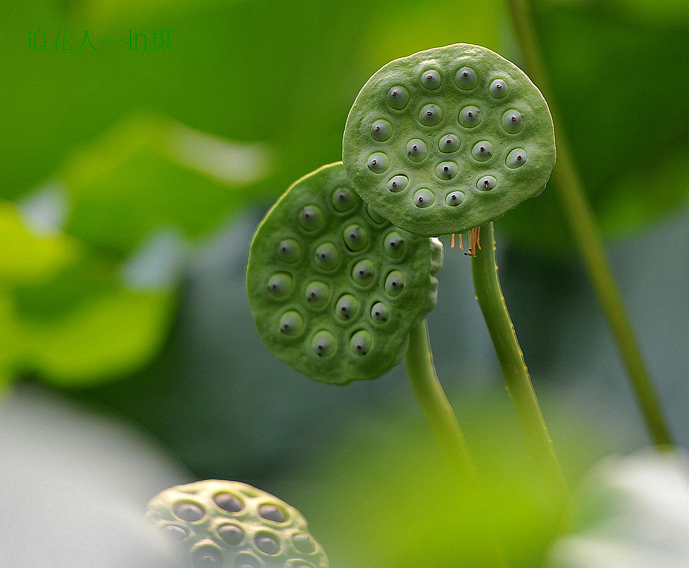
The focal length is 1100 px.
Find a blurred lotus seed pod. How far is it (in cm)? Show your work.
Pixel: (338, 280)
Edges: (300, 180), (373, 377)
Apparent span = sqrt((373 - 300)^2 + (377 - 180)^2) = 210 px
Real span ≈ 9.9 cm
Depth = focal length * real span / apparent span = 1100 * 9.9 / 210 = 51.9 cm
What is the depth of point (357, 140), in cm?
47.6
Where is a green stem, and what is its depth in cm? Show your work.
Pixel: (515, 363)
Edges: (482, 229), (564, 498)
Apparent span = sqrt((564 - 482)^2 + (498 - 229)^2) = 281 px
Real span ≈ 12.5 cm
Depth = focal length * real span / apparent span = 1100 * 12.5 / 281 = 48.9 cm
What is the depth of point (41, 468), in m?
0.37
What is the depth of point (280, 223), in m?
0.52
